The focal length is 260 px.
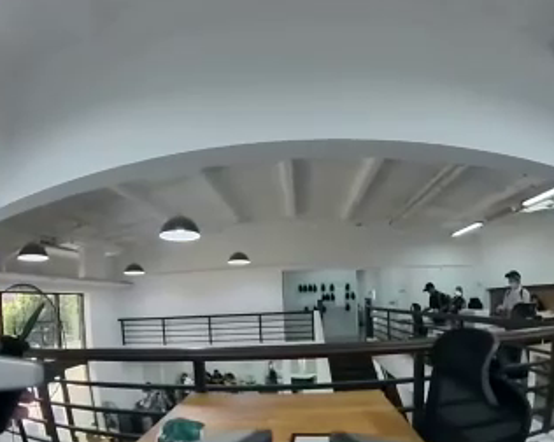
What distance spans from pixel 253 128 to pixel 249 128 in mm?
20

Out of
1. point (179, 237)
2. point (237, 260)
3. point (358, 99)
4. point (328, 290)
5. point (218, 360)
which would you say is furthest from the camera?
point (328, 290)

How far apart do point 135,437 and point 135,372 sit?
6916mm

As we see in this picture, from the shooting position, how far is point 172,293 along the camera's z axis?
7.34 metres

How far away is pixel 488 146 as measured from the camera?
148.9 centimetres

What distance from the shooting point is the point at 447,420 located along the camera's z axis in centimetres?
55.7

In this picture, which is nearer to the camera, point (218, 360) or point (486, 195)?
point (218, 360)

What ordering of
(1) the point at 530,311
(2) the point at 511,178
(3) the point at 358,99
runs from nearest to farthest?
1. (3) the point at 358,99
2. (1) the point at 530,311
3. (2) the point at 511,178

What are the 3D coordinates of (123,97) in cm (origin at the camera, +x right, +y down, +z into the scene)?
(-107.9, -93.7, 183.1)

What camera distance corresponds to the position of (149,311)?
726.5 centimetres

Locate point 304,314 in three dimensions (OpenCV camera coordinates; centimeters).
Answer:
(72.9, 252.9, 690.3)

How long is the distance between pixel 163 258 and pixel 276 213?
3495mm

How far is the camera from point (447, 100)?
1611 millimetres

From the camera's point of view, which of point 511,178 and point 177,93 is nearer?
point 177,93

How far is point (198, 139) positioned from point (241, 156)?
269 millimetres

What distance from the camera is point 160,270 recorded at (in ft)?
24.28

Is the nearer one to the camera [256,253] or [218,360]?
[218,360]

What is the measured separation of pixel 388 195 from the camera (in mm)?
5856

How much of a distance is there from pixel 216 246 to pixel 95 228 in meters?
3.13

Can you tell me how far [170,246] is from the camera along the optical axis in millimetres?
7543

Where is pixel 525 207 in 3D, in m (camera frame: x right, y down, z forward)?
(4.563, -0.586, 3.972)

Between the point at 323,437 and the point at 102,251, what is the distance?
591.2 cm

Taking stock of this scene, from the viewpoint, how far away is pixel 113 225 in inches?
246.26
